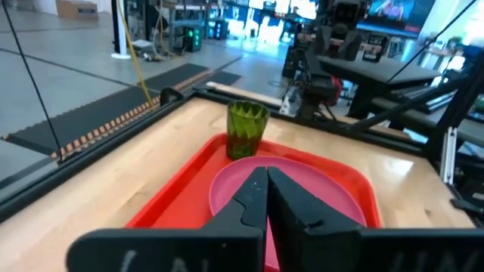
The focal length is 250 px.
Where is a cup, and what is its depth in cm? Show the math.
Location: (239, 129)
Edges: (227, 130), (263, 131)
Apparent size = √((263 - 227)² + (131 - 130)²) = 36 px
Physical size ≈ 7.2 cm
Depth = focal length · physical size / apparent size = 250 · 7.2 / 36 = 50.0 cm
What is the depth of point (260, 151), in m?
0.57
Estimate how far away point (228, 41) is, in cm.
553.0
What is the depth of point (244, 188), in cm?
8.2
